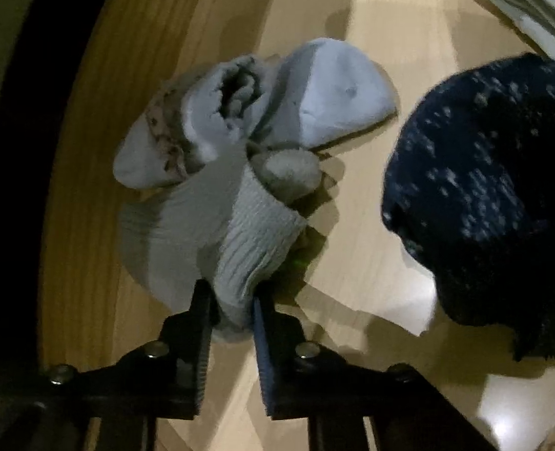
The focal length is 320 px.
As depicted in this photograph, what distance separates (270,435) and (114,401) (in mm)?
112

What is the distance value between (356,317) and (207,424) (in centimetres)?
12.6

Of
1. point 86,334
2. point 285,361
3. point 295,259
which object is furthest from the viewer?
point 86,334

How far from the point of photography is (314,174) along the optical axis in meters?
0.124

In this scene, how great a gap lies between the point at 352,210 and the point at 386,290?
1.35 inches

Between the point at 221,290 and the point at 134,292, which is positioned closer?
the point at 221,290

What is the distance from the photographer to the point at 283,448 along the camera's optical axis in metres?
0.134

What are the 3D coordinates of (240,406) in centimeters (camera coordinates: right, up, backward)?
(-1.7, -10.1, -15.5)

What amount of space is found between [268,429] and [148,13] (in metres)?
0.260

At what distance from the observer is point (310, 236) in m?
0.137

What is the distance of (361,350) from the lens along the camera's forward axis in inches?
4.68

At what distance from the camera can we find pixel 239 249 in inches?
4.59

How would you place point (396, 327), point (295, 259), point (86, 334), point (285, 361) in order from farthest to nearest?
point (86, 334), point (295, 259), point (396, 327), point (285, 361)

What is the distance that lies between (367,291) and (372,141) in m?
0.059

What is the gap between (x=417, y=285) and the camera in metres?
0.107

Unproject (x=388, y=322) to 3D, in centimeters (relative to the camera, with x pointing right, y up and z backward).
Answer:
(4.3, -3.7, -11.3)

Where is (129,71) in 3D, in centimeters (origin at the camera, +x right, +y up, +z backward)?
(-9.2, 9.9, -16.8)

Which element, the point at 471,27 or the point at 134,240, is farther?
the point at 134,240

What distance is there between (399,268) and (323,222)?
0.126 ft

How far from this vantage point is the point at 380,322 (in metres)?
0.115

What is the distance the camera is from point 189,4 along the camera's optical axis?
18.1 centimetres

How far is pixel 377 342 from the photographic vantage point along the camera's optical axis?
115mm

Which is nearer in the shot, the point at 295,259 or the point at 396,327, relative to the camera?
the point at 396,327
